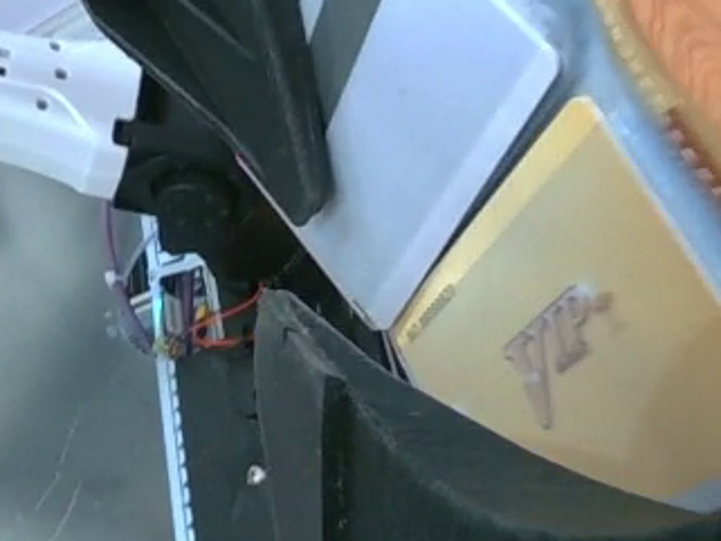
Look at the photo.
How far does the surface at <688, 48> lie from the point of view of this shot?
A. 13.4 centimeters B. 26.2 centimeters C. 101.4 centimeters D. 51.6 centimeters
D. 51.6 centimeters

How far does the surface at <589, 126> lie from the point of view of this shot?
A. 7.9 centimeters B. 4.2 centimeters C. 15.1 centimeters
C. 15.1 centimeters

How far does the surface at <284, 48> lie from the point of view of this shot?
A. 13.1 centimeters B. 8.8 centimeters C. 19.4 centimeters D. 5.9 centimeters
C. 19.4 centimeters

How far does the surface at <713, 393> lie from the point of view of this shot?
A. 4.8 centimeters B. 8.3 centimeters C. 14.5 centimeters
C. 14.5 centimeters

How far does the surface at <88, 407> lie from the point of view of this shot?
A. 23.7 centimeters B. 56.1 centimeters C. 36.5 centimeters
B. 56.1 centimeters

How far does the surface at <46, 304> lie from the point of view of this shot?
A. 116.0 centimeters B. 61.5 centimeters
B. 61.5 centimeters

